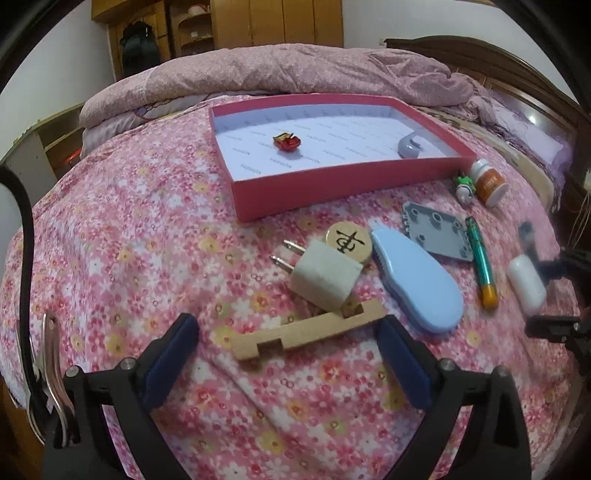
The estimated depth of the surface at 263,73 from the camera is 0.536 metres.
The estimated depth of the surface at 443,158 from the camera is 0.158 metres.
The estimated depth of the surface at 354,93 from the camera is 0.576 metres.
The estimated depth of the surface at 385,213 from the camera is 0.157 metres.
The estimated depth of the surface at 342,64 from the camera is 0.566 metres.
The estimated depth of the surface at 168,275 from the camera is 0.126 metres.
